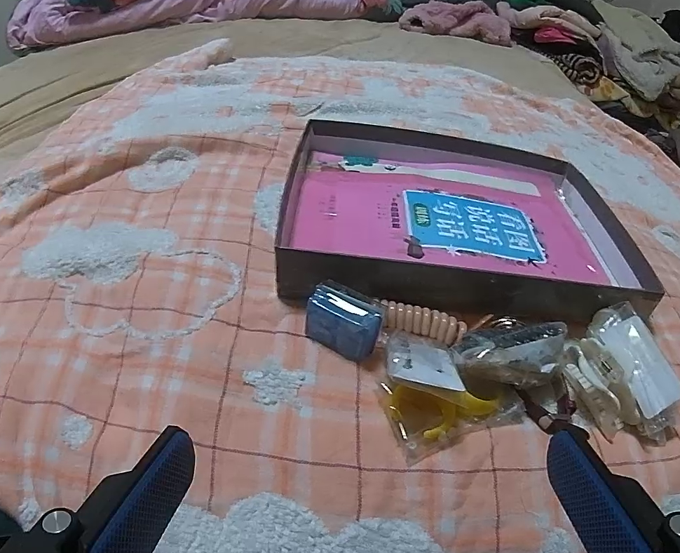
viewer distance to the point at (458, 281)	27 centimeters.
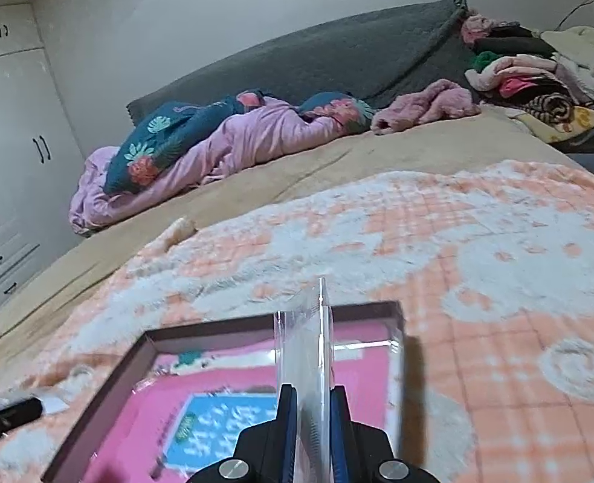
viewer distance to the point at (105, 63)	230 centimeters.
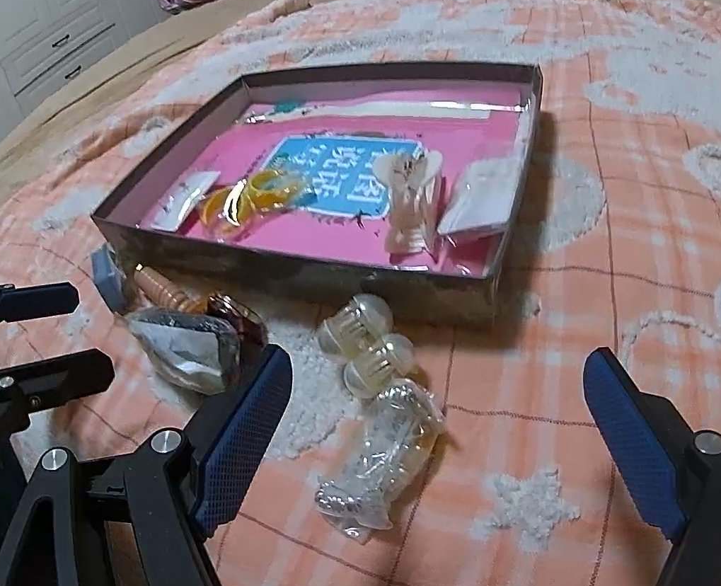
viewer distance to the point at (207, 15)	109 centimeters.
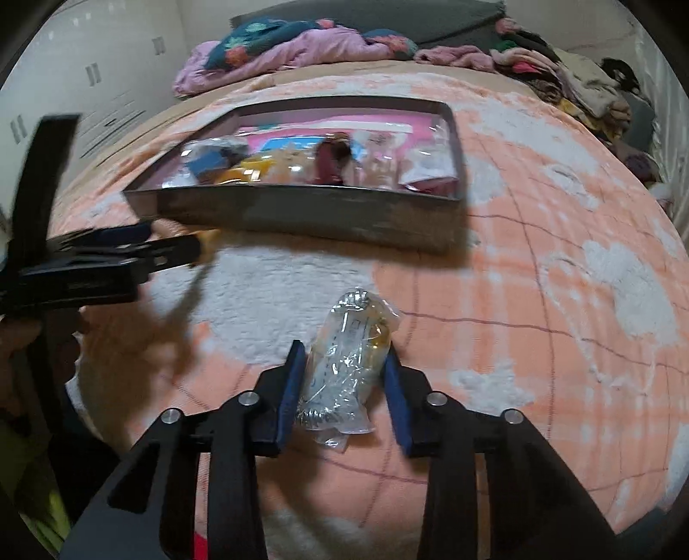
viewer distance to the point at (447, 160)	16 centimeters.
